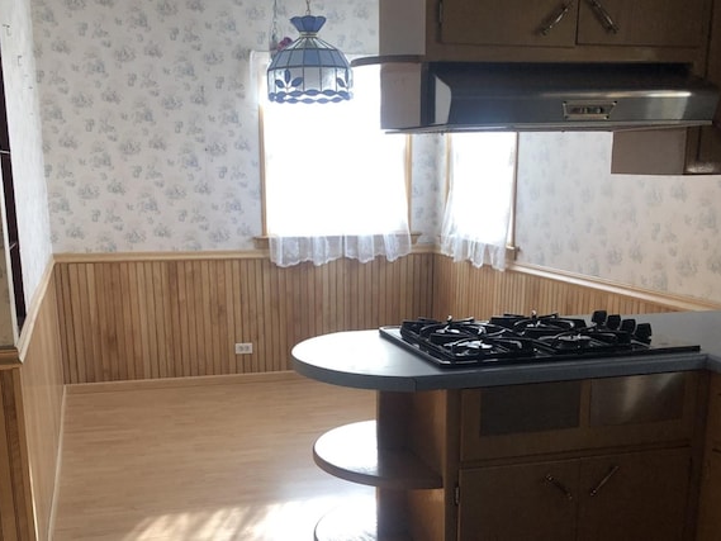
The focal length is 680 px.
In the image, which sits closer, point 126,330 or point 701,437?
point 701,437

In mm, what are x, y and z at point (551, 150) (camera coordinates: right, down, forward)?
(1117, -703, 4015)

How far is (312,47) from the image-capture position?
3.53 metres

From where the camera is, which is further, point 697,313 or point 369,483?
point 697,313

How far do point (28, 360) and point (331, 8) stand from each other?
3352 millimetres

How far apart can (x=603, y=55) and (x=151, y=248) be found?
346 centimetres

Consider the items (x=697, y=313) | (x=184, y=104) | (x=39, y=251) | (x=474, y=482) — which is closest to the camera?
(x=474, y=482)

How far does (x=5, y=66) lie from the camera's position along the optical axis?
2.64 meters

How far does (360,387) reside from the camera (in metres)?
1.94

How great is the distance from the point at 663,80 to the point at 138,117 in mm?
3480

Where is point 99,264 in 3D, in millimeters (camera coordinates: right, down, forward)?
(-1800, -44, 4677)

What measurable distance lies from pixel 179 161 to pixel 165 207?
1.09 ft

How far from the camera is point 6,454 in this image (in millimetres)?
2311

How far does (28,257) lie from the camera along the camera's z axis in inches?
115

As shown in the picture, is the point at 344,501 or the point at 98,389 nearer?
the point at 344,501

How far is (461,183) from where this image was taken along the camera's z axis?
4898mm

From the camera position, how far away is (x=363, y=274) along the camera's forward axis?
525cm

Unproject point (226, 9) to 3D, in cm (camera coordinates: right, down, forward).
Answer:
(-92, -178, 465)

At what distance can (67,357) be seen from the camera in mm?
4719

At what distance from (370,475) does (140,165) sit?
10.7ft

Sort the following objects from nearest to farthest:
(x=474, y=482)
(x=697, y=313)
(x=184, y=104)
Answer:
1. (x=474, y=482)
2. (x=697, y=313)
3. (x=184, y=104)

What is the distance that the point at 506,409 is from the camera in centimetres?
205

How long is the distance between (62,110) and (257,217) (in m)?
1.47
